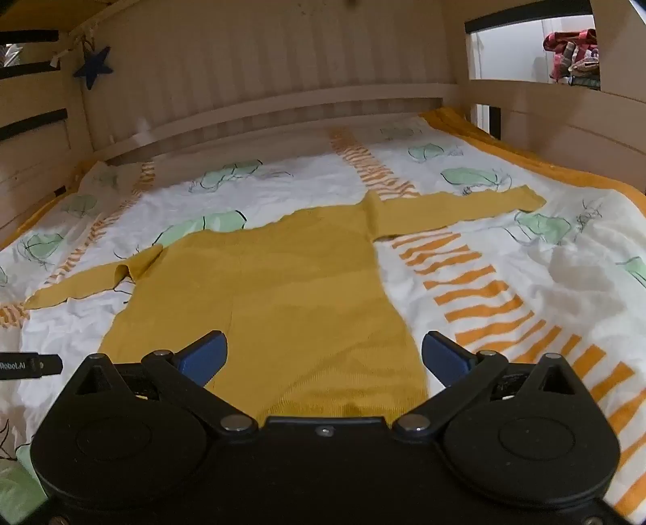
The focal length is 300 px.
**Question:** The spot at pixel (462,267) closer than 490 millimeters to the lens?
[A] No
[B] Yes
**Answer:** [B] Yes

**Question:** For this image, determine the depth of the spot at pixel (247,154).
[A] 1060 millimeters
[B] 631 millimeters
**Answer:** [A] 1060 millimeters

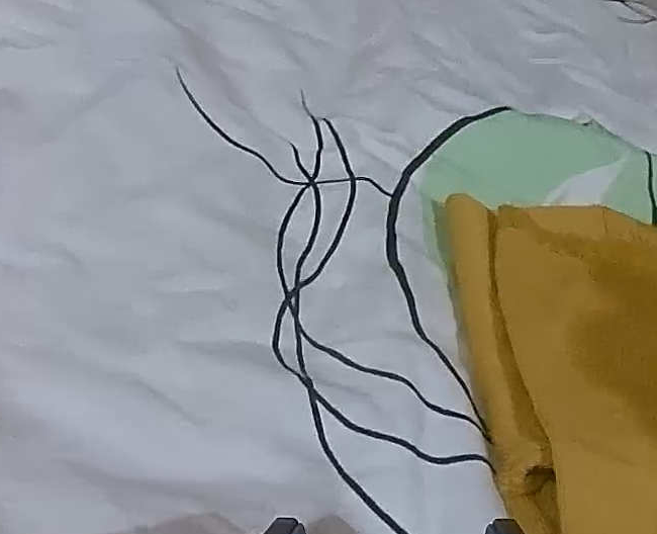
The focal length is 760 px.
**Question:** The spot at pixel (522,164) closer than 500 millimeters to the lens?
[A] No
[B] Yes
**Answer:** [B] Yes

**Question:** For this image, determine the depth of the spot at pixel (145,72).
[A] 143 millimeters
[B] 611 millimeters
[C] 296 millimeters
**Answer:** [C] 296 millimeters

